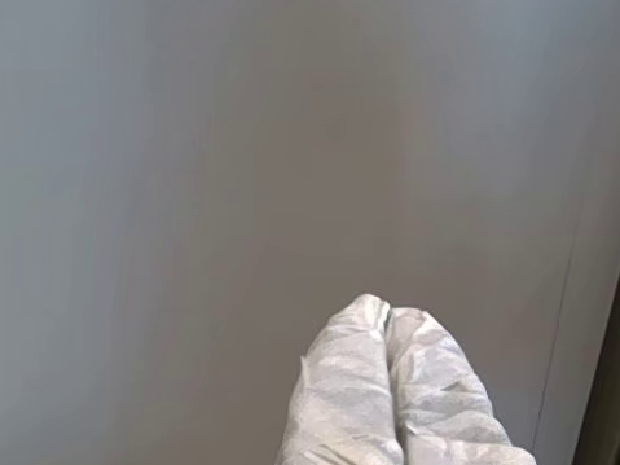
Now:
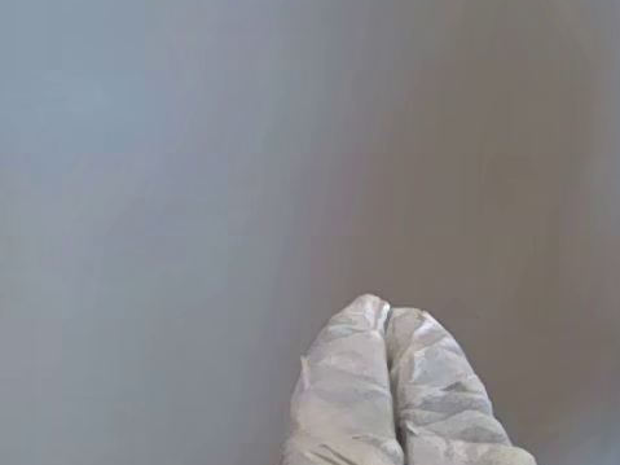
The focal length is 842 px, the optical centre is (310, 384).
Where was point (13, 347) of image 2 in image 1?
[50, 173]
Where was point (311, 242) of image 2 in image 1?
[285, 107]
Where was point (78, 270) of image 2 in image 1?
[101, 110]
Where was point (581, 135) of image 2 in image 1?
[510, 32]
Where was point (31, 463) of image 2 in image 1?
[61, 282]
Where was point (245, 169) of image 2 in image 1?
[231, 36]
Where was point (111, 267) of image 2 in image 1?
[127, 111]
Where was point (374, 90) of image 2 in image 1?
out of view
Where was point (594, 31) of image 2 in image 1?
out of view
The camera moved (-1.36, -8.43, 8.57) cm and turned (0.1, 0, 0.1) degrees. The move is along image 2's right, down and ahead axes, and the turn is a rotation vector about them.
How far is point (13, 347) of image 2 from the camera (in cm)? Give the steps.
In image 1: (50, 173)
Lens distortion: small
With the camera's turn undone = (50, 173) rotated by (-0.1, 0, -0.1) degrees = (50, 175)
Shift in y = 175 - 347 = -172 px
Pixels from centre = 175 - 384 = -209 px
Depth = (focal length · move down - pixels from centre · move ahead) / shift = (842 · (-8.43) - (-209) · 8.57) / (-172) = (-7098.06 - (-1791.13)) / (-172) = -5306.93 / (-172) = 30.9 cm
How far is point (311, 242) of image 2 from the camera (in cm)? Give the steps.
In image 1: (285, 107)
Lens distortion: small
With the camera's turn undone = (285, 107) rotated by (-0.1, 0, -0.1) degrees = (285, 109)
Shift in y = 109 - 242 = -133 px
Pixels from centre = 109 - 384 = -275 px
Depth = (focal length · move down - pixels from centre · move ahead) / shift = (842 · (-8.43) - (-275) · 8.57) / (-133) = (-7098.06 - (-2356.75)) / (-133) = -4741.31 / (-133) = 35.6 cm
